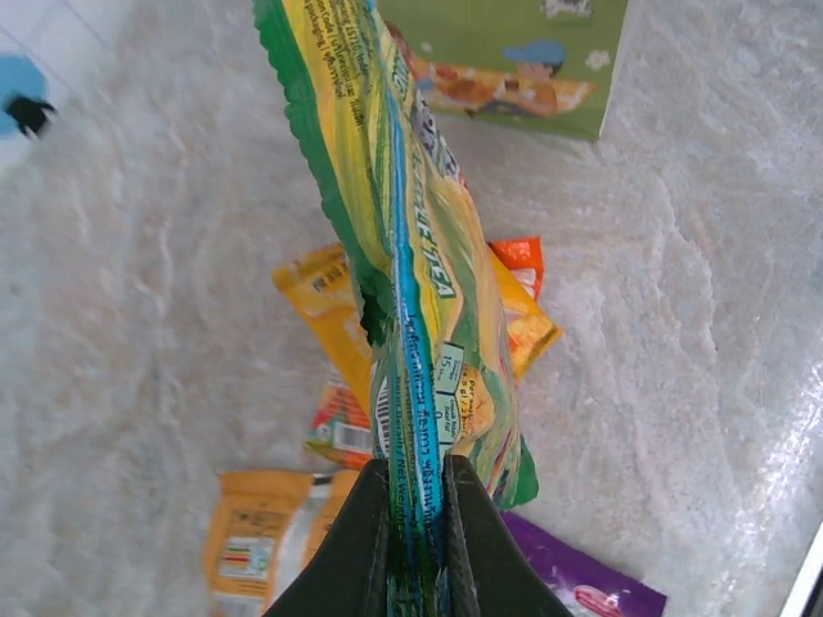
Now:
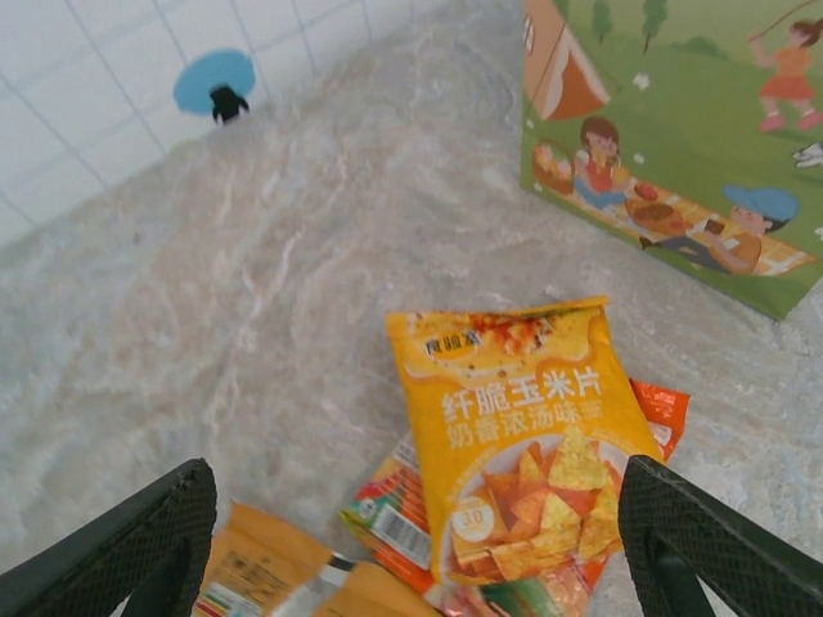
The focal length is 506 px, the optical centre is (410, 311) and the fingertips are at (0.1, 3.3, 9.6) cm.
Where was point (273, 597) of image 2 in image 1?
[278, 527]
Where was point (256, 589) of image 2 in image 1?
[264, 528]
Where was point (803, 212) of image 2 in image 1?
[569, 51]
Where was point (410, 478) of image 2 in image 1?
[346, 395]
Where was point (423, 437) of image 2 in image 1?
[339, 361]
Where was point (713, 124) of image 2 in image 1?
[467, 2]
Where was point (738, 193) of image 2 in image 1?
[515, 52]
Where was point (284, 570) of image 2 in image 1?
[280, 504]
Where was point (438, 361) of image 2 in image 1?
[327, 295]
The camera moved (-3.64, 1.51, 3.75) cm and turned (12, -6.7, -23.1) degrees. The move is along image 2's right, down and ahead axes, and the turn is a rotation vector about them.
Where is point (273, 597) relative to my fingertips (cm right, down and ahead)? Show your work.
Same point in image 1: (278, 527)
Lens distortion: small
With the camera's turn undone = (278, 527) rotated by (-12, 6.7, 23.1) degrees = (227, 587)
Shift in x = 227 - 273 = -46 px
Pixels from centre = 227 - 410 = -183 px
Depth = (focal length * move right - pixels from centre * move ahead) / shift = (506 * (-3.64) - (-183) * 3.75) / (-46) = (-1841.84 - (-686.25)) / (-46) = -1155.59 / (-46) = 25.1 cm
Right of the camera ~ -6.8 cm
Down from the camera ~ 14.4 cm
From the fingertips = (right, down, depth) - fingertips = (-6.8, 14.4, 25.1) - (0.1, 3.3, 9.6) = (-6.9, 11.1, 15.5) cm
Between the fingers? no
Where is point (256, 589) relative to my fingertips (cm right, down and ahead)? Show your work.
Same point in image 1: (264, 528)
Lens distortion: small
With the camera's turn undone = (264, 528) rotated by (-12, 6.7, 23.1) degrees = (214, 581)
Shift in x = 214 - 256 = -42 px
Pixels from centre = 214 - 410 = -196 px
Depth = (focal length * move right - pixels from centre * move ahead) / shift = (506 * (-3.64) - (-196) * 3.75) / (-42) = (-1841.84 - (-735)) / (-42) = -1106.84 / (-42) = 26.4 cm
Right of the camera ~ -8.2 cm
Down from the camera ~ 14.7 cm
From the fingertips = (right, down, depth) - fingertips = (-8.2, 14.7, 26.4) - (0.1, 3.3, 9.6) = (-8.3, 11.4, 16.8) cm
Between the fingers? no
